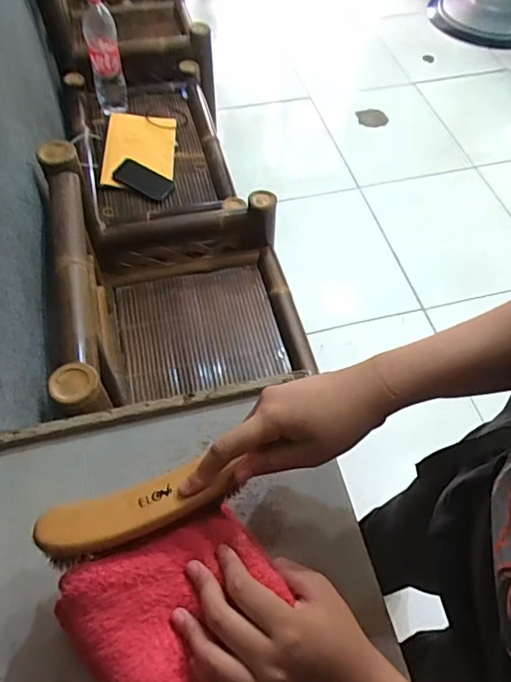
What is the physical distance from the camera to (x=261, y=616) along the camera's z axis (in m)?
0.312

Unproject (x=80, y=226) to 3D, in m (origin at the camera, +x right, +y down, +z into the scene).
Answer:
(-0.325, -0.213, 0.955)

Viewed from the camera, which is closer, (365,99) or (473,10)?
(365,99)

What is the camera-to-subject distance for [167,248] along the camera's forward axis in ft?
4.173

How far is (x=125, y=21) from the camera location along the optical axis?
5.487ft

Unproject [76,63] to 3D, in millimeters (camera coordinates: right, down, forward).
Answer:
(-496, -767, 1433)

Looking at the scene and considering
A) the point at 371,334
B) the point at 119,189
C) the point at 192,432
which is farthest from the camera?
the point at 371,334

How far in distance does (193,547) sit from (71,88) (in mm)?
1469

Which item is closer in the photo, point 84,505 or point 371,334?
point 84,505

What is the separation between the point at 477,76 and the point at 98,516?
91.39 inches

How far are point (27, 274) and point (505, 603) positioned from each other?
0.782 meters

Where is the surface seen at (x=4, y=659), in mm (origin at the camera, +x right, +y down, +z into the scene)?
(-176, 223, 356)

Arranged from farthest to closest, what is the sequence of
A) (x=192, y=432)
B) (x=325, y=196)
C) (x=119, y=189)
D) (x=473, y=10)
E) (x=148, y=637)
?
1. (x=473, y=10)
2. (x=325, y=196)
3. (x=119, y=189)
4. (x=192, y=432)
5. (x=148, y=637)

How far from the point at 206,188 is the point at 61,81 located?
20.12 inches

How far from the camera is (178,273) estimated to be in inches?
49.62

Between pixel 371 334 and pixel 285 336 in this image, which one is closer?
pixel 285 336

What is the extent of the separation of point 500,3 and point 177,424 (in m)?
2.513

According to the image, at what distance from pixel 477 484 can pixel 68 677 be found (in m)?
0.349

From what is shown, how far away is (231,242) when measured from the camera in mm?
1294

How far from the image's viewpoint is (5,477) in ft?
1.396

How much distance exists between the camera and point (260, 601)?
31.6 cm

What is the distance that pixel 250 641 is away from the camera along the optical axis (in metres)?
0.306

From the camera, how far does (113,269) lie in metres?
1.250
